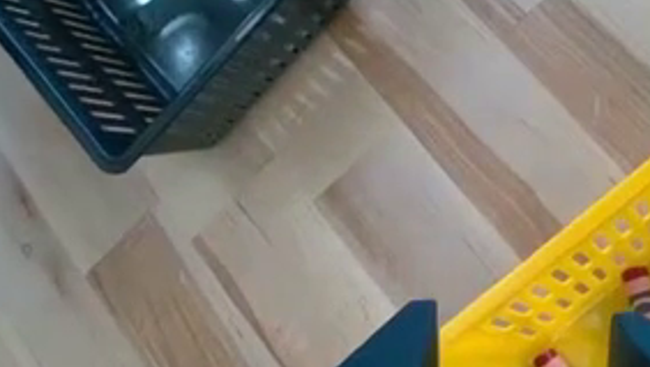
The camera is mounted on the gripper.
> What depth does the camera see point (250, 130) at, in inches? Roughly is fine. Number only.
11
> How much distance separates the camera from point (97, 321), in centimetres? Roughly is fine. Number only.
31
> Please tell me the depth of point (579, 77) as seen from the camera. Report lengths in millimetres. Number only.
239
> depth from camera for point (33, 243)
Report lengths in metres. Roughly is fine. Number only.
0.33
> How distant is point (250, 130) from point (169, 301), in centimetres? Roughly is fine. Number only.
7
